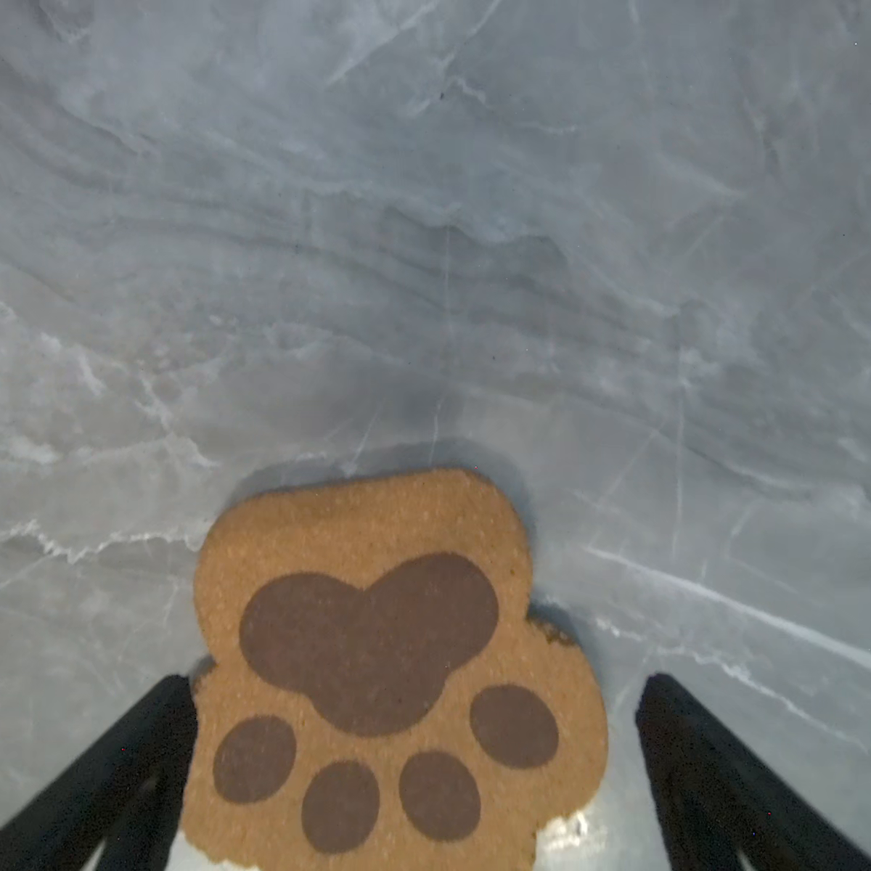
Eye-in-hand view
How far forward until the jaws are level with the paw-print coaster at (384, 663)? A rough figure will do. About 3 cm.
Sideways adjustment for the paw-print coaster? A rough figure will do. That's 1 cm left.
